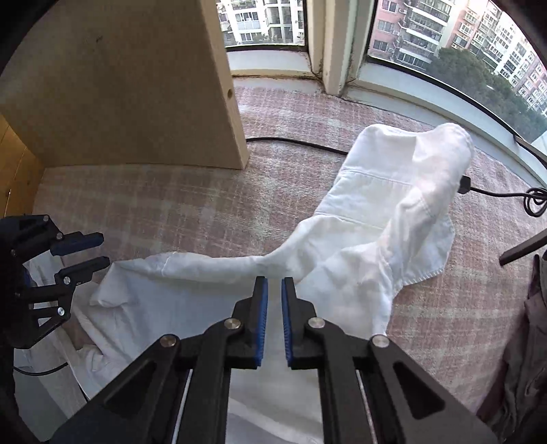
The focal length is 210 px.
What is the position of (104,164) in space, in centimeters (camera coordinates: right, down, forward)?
(-25.5, -9.6, 23.0)

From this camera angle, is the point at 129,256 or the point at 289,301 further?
the point at 129,256

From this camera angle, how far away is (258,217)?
18.3cm

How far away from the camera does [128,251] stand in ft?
0.630

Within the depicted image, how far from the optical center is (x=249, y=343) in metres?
0.074

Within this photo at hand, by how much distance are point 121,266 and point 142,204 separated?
7.4 cm

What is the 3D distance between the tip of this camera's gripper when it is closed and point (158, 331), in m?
0.135

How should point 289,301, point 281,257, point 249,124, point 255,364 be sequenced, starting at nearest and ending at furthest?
point 255,364, point 289,301, point 281,257, point 249,124

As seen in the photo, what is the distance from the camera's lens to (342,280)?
13.7 cm

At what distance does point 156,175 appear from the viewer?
8.19 inches

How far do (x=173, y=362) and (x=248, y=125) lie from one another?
21.0 centimetres

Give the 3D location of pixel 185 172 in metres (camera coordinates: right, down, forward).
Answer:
(-0.092, -0.059, 0.202)

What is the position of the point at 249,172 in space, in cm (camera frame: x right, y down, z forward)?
(-2.3, -5.3, 19.2)

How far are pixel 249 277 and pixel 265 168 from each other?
100mm

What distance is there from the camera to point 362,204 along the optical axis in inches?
6.27

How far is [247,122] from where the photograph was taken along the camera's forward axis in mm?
200

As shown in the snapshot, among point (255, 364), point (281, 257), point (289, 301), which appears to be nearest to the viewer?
point (255, 364)

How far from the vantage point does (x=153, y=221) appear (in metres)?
0.196

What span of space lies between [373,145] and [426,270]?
12.5cm

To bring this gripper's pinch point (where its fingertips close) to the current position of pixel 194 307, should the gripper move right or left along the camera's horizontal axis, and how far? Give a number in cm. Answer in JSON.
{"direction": "left", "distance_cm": 7.0}

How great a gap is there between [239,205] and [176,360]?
0.144 meters

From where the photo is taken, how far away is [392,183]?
0.514 feet

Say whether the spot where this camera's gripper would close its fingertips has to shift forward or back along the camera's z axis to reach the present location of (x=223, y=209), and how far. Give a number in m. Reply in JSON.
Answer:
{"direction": "forward", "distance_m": 0.058}

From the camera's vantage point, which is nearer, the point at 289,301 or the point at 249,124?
the point at 289,301

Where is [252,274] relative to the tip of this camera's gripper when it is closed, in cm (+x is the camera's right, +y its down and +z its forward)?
(-1.7, -0.3, 2.2)

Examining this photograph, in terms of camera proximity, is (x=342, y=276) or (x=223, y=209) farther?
(x=223, y=209)

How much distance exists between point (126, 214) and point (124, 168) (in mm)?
71
